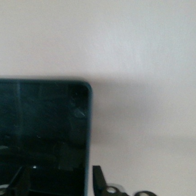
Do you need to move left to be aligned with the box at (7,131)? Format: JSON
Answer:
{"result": true}
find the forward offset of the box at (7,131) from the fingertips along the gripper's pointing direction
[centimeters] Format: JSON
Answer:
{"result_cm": 17.5}
